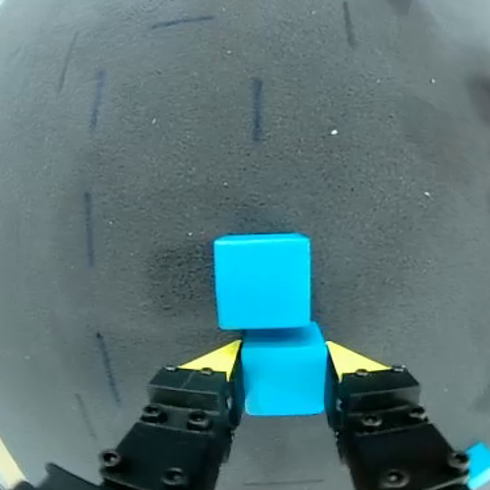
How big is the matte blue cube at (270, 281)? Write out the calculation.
Physical span ≈ 3.0 cm
Endpoints: (215, 281), (310, 281)
Span in the image = 310 - 215 = 95 px
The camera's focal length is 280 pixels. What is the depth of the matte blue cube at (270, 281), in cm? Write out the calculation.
Depth = focal length · physical span / span in the image = 280 · 3.0 / 95 = 8.8 cm
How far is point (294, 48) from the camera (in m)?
0.111
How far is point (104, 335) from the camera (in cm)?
11.3
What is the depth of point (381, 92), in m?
0.114
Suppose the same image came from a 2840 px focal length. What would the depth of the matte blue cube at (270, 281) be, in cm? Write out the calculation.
Depth = focal length · physical span / span in the image = 2840 · 3.0 / 95 = 89.7 cm
